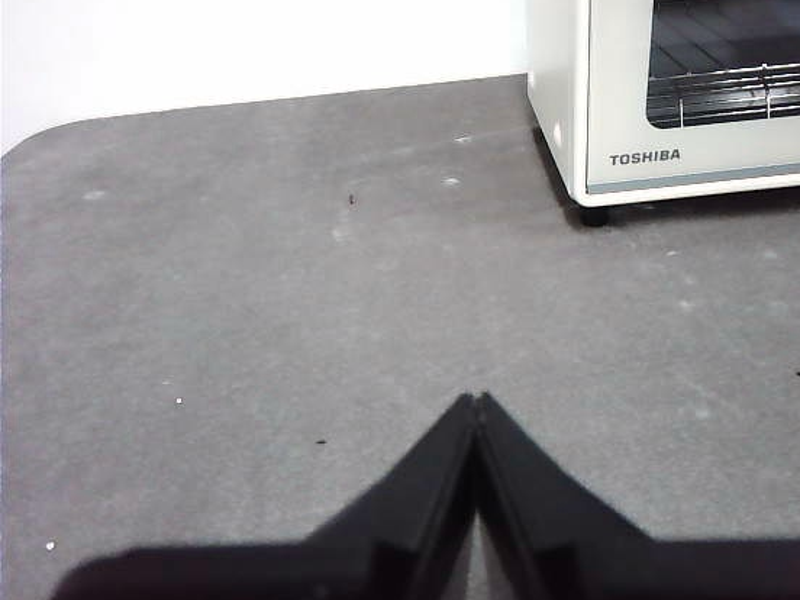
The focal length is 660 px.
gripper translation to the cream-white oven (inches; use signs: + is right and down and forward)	[+6.4, -1.9, +10.5]
